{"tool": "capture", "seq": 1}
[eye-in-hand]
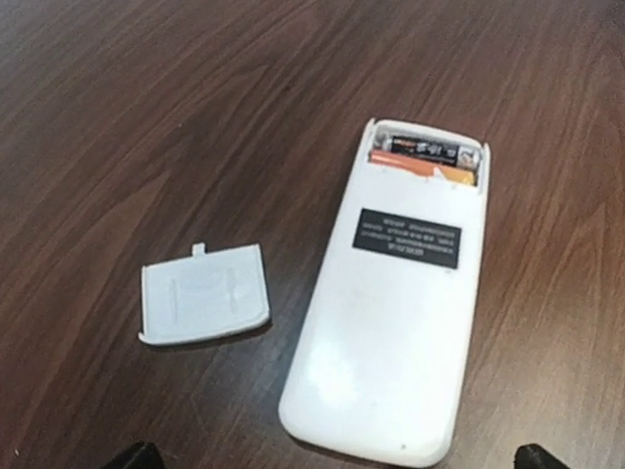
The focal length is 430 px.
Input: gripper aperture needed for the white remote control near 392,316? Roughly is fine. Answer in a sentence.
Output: The white remote control near 392,316 is approximately 2 inches in width.
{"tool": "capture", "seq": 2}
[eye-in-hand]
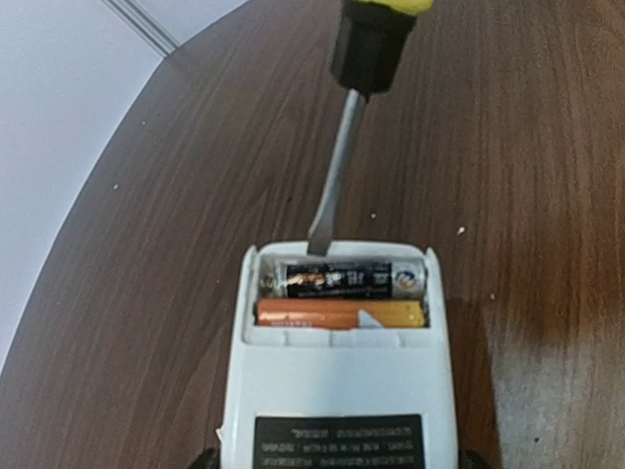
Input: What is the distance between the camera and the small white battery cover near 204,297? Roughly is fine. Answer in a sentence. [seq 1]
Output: The depth at the small white battery cover near 204,297 is 6 inches.
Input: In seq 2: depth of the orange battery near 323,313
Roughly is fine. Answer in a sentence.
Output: Seen from the camera, the orange battery near 323,313 lies at a depth of 4 inches.
